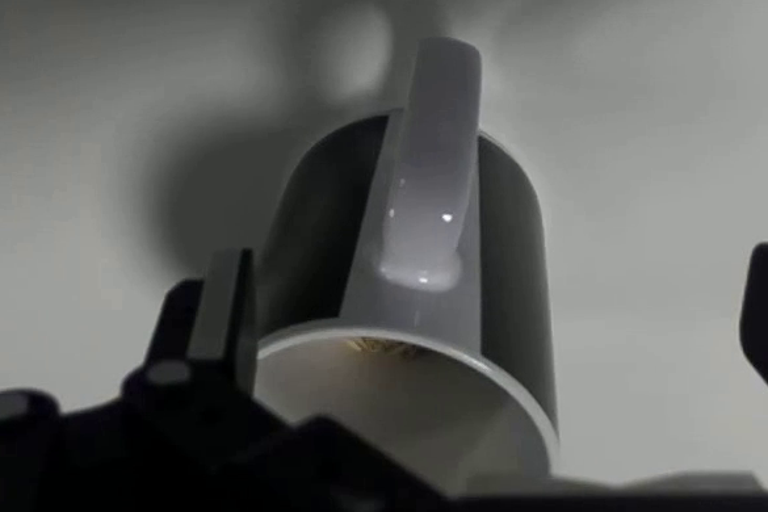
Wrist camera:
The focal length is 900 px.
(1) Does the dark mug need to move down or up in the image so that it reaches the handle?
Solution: up
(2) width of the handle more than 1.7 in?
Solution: no
